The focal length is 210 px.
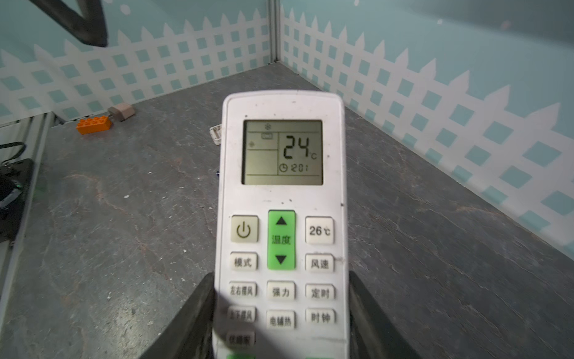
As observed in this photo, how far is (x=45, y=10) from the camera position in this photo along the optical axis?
113mm

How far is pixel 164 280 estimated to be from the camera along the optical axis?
299 mm

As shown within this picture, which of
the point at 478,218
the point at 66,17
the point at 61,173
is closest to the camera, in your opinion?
the point at 66,17

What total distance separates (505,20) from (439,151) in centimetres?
22.4

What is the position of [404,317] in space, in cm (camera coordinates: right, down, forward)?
(15.0, 16.3, 27.8)

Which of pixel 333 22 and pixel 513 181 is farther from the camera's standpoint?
pixel 333 22

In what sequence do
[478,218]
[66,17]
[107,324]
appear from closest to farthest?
[66,17] → [107,324] → [478,218]

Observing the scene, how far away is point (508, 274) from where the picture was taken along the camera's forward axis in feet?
1.021

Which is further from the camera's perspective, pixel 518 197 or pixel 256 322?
pixel 518 197

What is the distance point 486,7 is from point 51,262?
758 millimetres

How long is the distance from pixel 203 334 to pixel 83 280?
1.188 ft

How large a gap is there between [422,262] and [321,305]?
1.017ft

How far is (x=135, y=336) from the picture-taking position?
260mm

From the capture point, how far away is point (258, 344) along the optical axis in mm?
80

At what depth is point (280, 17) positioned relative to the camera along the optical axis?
28.57 inches

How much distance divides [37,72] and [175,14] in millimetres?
377

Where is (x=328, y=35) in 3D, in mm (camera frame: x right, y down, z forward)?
(119, -387, 580)

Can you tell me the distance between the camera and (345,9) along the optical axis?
19.98 inches

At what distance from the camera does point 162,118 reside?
0.543m

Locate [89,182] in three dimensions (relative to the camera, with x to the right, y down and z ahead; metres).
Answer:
(-0.396, 0.005, 0.406)

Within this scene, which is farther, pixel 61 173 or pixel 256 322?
pixel 61 173

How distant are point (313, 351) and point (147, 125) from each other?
1.993 ft

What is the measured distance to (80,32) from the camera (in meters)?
0.121
